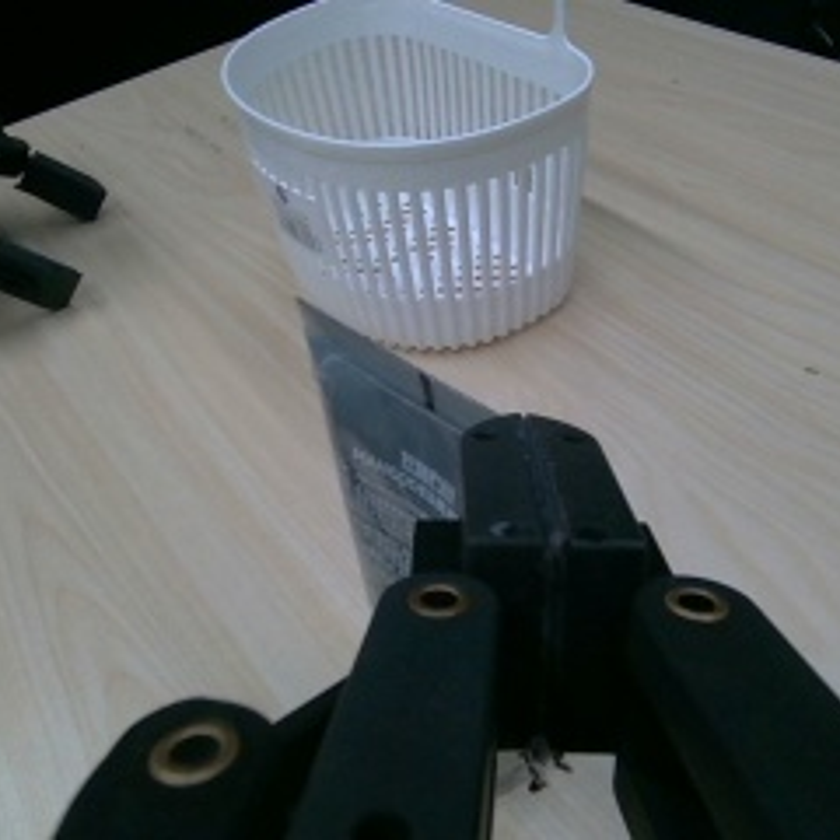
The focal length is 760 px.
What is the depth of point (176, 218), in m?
0.428
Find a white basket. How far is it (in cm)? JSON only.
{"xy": [414, 103], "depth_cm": 38.3}
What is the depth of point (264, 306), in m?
0.366
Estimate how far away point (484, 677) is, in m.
0.063
